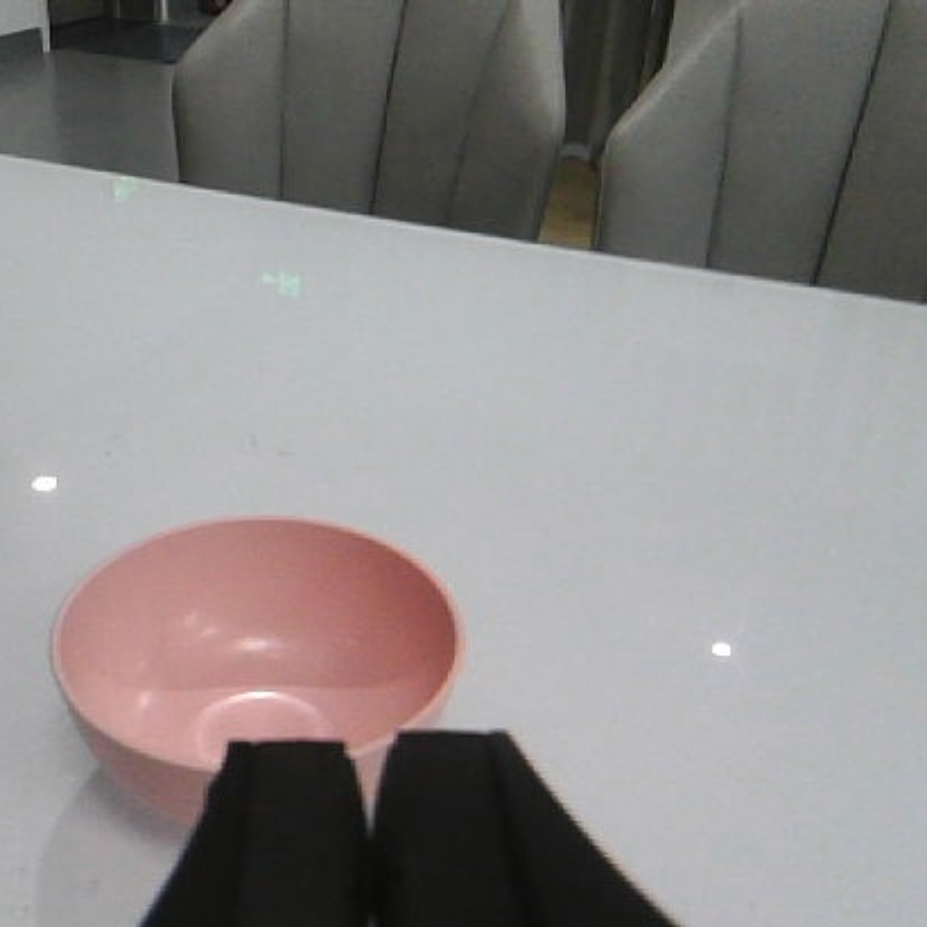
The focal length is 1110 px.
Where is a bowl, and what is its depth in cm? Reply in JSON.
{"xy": [263, 627], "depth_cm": 41.8}
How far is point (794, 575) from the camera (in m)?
0.509
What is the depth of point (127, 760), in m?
0.326
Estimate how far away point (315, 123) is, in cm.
136.2
